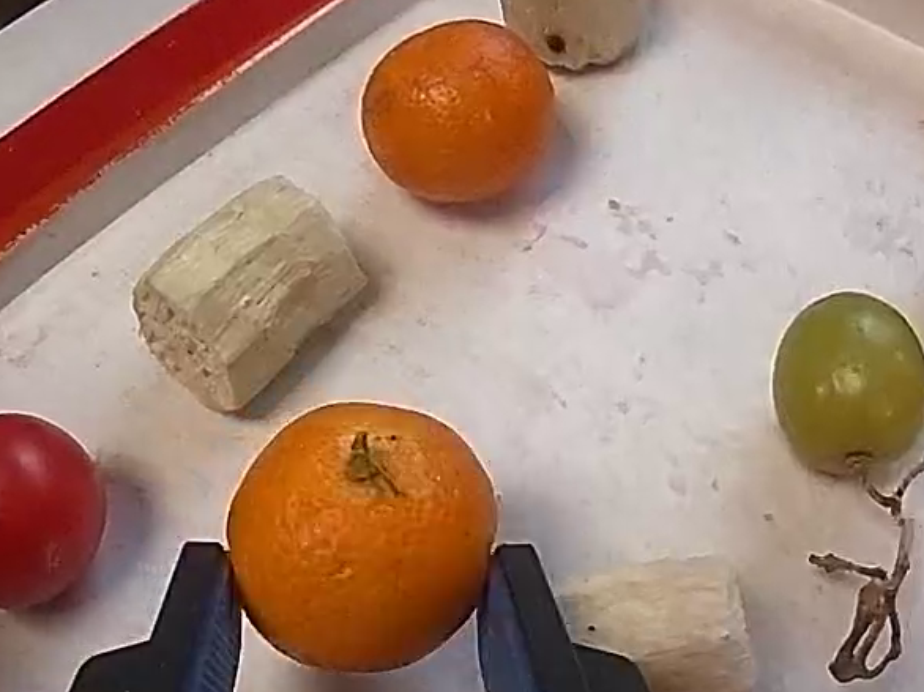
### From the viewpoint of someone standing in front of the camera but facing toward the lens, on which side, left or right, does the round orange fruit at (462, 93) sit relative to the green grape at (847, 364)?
right

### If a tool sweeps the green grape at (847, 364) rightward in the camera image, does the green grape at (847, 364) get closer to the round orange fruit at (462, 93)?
no

